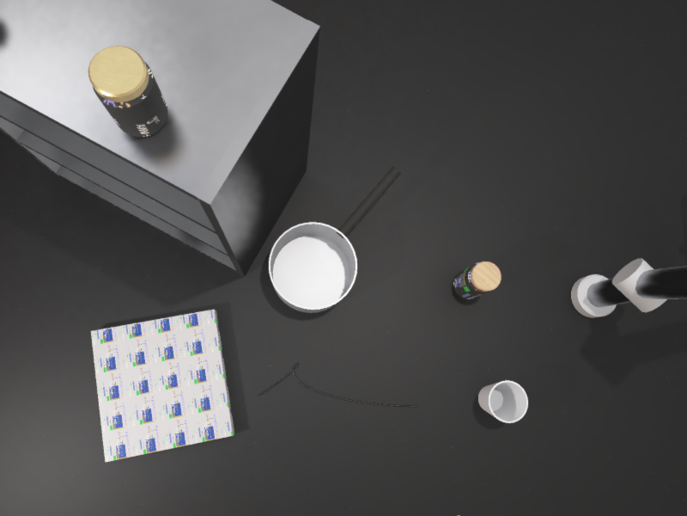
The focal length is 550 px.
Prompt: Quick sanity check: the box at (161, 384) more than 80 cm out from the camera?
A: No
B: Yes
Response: B: Yes

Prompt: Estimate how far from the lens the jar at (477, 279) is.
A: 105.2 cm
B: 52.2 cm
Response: A: 105.2 cm

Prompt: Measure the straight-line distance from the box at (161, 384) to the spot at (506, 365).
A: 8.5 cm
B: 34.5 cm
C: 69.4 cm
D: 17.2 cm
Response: C: 69.4 cm

